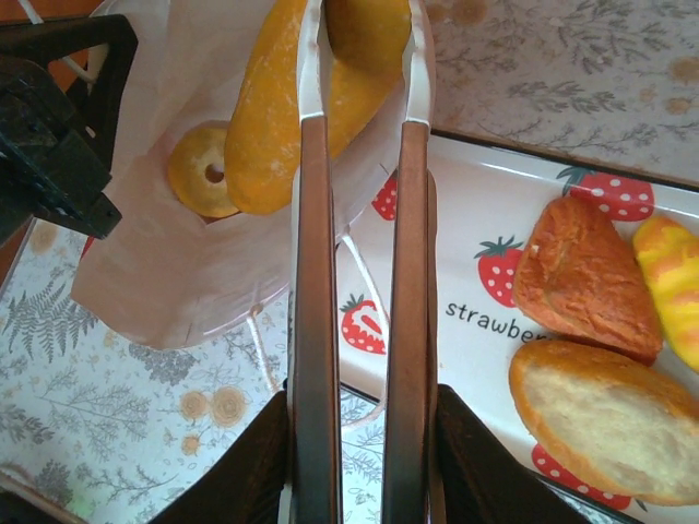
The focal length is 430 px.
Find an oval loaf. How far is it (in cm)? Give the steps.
Pixel: (601, 420)
Edge pixels: (591, 486), (623, 356)
Span in the image = sqrt((623 - 591)**2 + (486 - 356)**2) = 134 px
True span ~ 9.2 cm
Distance = focal length * true span / span in the image = 430 * 9.2 / 134 = 29.5 cm
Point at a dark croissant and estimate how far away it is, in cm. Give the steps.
Pixel: (583, 278)
Edge pixels: (579, 338), (614, 227)
Span in the image = sqrt((614 - 579)**2 + (338 - 227)**2) = 116 px
True span ~ 9.3 cm
Distance = focal length * true span / span in the image = 430 * 9.3 / 116 = 34.5 cm
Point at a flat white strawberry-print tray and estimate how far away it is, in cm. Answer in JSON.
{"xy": [481, 218], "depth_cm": 40.1}
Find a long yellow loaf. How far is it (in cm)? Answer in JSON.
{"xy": [262, 121], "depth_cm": 19.8}
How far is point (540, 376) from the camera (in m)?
0.315
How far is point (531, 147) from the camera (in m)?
0.408
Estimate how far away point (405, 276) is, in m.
0.087
